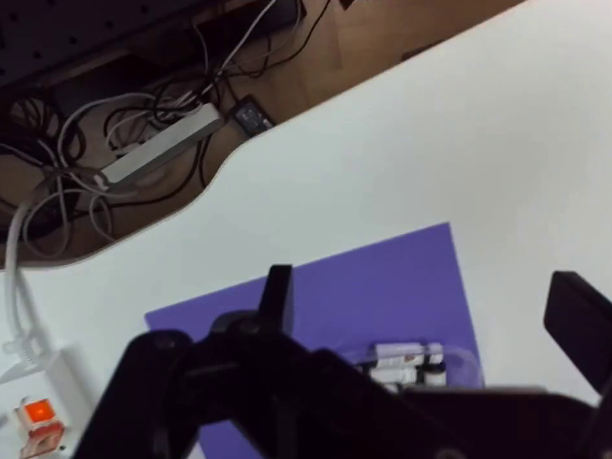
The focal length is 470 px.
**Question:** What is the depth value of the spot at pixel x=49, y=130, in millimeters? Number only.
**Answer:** 1135

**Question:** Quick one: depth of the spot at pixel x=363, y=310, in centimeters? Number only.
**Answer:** 50.6

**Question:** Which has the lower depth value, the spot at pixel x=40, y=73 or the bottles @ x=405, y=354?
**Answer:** spot at pixel x=40, y=73

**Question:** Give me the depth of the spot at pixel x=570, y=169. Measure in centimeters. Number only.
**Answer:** 49.7

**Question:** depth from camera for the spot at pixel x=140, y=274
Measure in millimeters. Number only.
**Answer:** 471

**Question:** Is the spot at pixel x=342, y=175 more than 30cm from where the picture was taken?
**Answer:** yes

